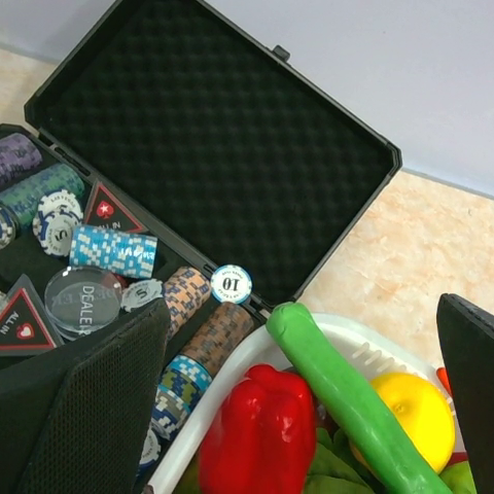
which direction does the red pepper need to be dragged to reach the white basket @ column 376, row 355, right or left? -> Right.
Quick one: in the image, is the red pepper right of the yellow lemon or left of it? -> Left.
